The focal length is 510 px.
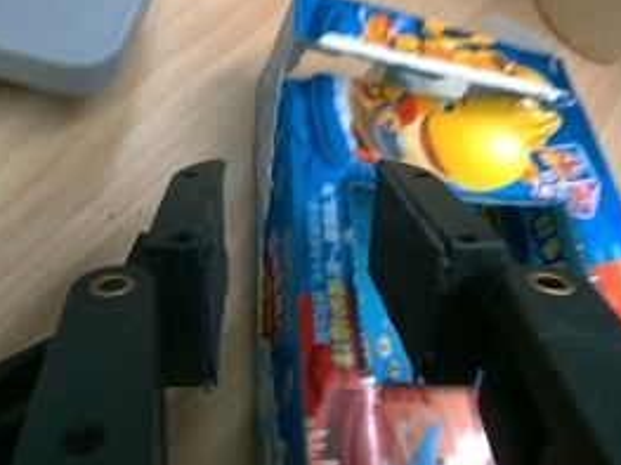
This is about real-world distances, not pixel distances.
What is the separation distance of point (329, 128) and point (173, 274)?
0.230ft

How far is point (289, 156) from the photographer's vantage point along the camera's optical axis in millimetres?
127

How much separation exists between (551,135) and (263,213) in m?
0.088

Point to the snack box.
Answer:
[459, 185]

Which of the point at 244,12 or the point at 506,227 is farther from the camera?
the point at 244,12

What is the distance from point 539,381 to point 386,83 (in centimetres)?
10.3

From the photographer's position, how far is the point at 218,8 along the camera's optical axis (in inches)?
7.14

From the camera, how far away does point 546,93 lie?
15.8 cm

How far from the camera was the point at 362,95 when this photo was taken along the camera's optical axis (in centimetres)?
14.3

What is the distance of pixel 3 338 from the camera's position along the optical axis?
11.0 centimetres

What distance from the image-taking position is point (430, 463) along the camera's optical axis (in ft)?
0.330

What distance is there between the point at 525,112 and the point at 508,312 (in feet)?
0.336

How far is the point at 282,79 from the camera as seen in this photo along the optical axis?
0.456ft

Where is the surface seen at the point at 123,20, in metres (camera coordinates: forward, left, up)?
(0.121, 0.046, 0.052)

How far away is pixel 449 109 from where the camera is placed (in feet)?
0.496

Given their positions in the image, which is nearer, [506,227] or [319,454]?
[319,454]

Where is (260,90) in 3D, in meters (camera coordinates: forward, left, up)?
(0.164, 0.016, 0.046)

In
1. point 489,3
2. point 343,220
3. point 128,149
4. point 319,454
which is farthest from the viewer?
point 489,3
